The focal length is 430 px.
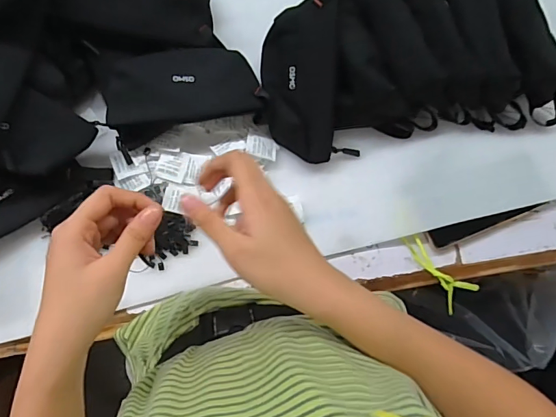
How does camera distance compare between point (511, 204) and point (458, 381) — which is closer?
point (458, 381)

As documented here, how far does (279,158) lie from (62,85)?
10.99 inches

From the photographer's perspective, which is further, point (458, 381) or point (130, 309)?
point (130, 309)

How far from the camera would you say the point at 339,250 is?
55.1cm

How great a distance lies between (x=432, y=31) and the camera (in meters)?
0.518

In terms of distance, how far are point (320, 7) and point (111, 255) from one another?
0.371 metres

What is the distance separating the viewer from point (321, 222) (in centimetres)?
55.8

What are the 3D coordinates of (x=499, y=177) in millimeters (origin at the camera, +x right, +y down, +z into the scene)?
(280, -41, 562)

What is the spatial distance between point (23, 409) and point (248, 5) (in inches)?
21.03

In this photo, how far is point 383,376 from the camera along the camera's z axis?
28.9 centimetres

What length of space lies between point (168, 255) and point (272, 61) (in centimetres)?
27.7

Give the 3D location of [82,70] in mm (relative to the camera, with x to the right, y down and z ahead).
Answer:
(-247, -175, 517)

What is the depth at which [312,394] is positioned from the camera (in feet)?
0.846

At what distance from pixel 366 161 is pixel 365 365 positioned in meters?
0.322

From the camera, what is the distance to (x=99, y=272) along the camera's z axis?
0.925ft

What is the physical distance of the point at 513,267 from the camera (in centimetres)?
58.2

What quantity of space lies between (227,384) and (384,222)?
33.2 centimetres

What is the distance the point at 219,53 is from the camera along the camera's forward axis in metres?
0.515

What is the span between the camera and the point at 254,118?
1.838 ft

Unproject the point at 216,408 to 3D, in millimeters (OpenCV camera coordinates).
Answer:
(-39, 125, 266)

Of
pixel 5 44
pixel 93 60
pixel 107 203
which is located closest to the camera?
pixel 107 203

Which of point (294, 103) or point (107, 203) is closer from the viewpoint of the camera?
point (107, 203)

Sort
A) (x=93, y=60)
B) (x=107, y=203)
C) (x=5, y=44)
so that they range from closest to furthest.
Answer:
(x=107, y=203)
(x=5, y=44)
(x=93, y=60)
